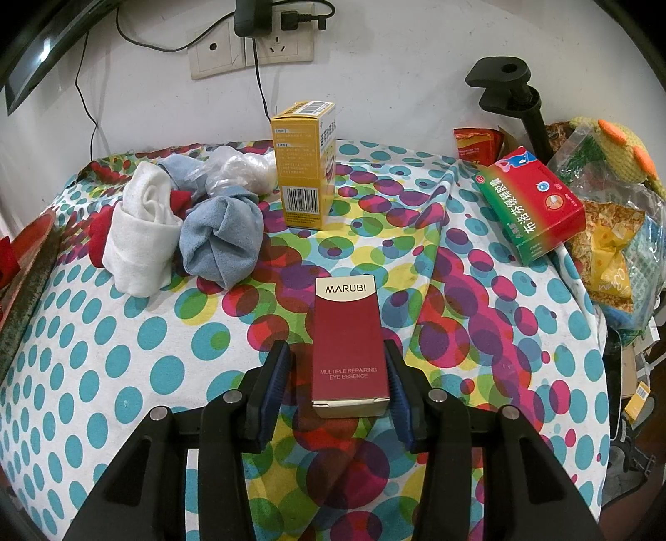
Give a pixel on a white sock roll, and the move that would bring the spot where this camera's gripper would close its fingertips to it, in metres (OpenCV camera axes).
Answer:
[142, 233], offset (-0.115, -0.066, -0.008)

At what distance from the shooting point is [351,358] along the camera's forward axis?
95 millimetres

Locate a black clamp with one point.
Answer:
(512, 92)

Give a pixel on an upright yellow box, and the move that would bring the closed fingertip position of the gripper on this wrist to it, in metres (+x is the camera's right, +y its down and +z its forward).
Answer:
(306, 167), offset (-0.017, -0.109, 0.021)

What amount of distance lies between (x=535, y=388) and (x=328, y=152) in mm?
204

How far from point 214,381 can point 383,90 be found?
0.339m

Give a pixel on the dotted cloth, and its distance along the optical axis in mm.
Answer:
(125, 354), 122 mm

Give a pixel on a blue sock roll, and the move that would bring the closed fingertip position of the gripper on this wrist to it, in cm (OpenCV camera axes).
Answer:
[221, 241], offset (-6.3, -5.9, 0.4)

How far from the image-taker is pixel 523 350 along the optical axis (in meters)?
0.124

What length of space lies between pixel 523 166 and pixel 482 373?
0.642 feet

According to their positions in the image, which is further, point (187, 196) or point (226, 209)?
point (187, 196)

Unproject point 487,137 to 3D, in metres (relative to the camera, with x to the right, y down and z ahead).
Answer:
(0.202, -0.189, 0.249)

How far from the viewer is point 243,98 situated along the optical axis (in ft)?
0.861

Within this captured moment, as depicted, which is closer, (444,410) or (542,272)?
(444,410)

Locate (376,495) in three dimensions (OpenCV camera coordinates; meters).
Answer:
(0.020, 0.094, 0.083)

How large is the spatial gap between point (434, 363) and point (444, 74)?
12.58 inches

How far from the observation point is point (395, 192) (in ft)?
0.744

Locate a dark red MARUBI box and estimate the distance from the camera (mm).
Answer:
(348,325), 105 mm

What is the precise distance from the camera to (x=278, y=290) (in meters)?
0.155

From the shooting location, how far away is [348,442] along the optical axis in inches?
3.74

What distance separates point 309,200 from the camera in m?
0.170

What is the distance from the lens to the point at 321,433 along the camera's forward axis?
0.327 ft

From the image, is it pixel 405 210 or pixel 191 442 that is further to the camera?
pixel 405 210
